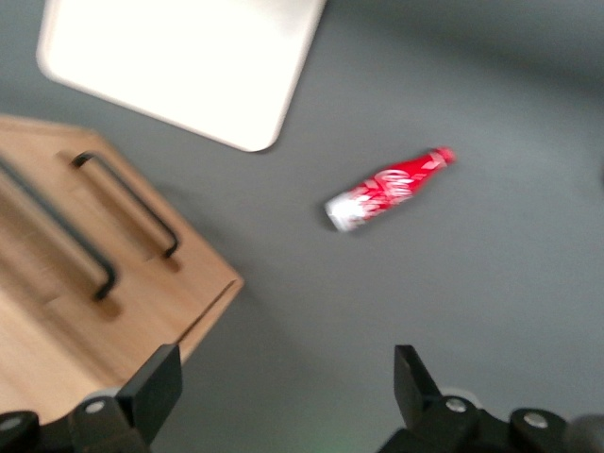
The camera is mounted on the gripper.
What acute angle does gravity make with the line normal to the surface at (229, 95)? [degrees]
1°.
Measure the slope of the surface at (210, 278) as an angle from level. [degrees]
90°.
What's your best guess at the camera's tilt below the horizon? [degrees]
78°.
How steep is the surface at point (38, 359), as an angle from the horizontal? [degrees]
5°.
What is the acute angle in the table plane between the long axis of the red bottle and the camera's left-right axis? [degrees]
29°.
